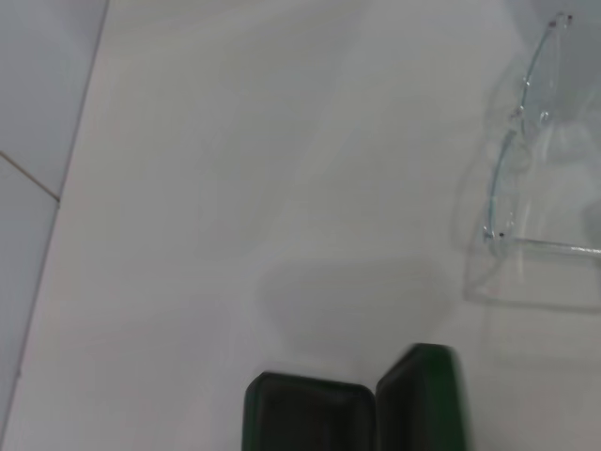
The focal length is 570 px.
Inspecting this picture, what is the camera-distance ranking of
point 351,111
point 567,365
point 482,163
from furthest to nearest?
point 351,111
point 482,163
point 567,365

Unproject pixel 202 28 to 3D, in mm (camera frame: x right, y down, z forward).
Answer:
(-81, -177, 511)

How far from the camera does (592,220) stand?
0.976 ft

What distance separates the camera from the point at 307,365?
31.2 centimetres

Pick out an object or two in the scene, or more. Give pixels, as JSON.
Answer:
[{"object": "glasses", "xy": [527, 150]}, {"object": "case", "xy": [310, 414]}]

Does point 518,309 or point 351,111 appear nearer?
point 518,309

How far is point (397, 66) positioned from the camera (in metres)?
0.404

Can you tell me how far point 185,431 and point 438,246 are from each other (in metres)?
0.174

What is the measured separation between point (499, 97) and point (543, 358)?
0.549 feet

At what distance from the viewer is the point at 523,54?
0.369 m

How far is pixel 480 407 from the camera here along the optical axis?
271 mm

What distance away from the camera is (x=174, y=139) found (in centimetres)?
44.9

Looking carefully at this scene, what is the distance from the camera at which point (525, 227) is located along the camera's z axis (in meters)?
0.308

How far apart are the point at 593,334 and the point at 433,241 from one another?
9.2 centimetres

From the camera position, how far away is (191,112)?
0.459m

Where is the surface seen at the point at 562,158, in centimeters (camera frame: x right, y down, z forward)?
(14.9, -3.9, 32.1)

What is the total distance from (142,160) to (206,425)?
0.725ft

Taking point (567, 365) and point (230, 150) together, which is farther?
point (230, 150)
